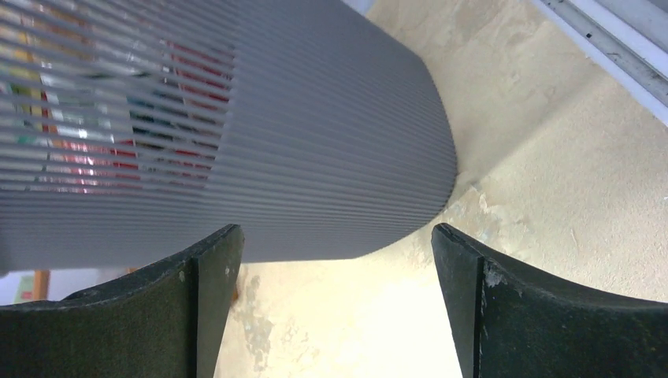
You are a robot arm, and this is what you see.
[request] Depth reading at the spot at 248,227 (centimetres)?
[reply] Close to 19.5 centimetres.
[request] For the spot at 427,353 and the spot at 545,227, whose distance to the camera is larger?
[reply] The spot at 427,353 is further away.
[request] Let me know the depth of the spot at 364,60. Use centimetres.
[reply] Roughly 23.2 centimetres.
